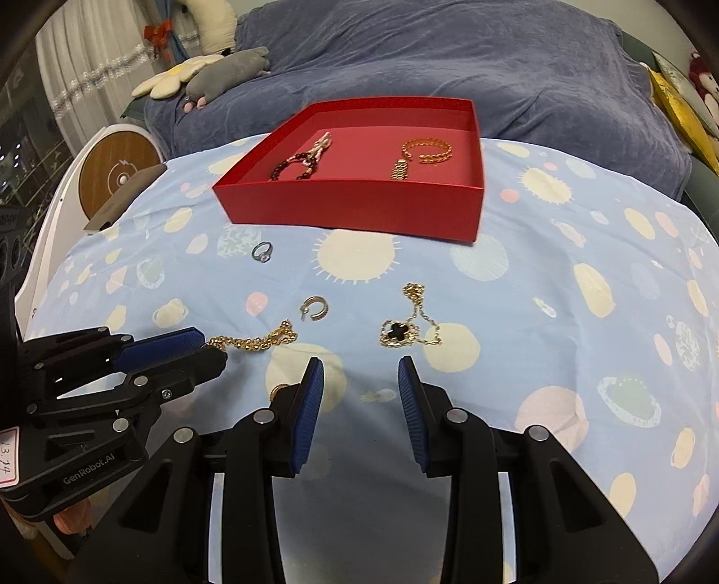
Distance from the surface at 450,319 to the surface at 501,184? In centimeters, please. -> ~17.2cm
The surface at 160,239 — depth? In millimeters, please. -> ~276mm
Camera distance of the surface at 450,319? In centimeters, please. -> ~16.7cm
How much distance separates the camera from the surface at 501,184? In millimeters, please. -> ~242mm
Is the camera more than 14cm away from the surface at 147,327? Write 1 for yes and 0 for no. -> 1
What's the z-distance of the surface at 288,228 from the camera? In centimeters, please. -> ~24.0cm
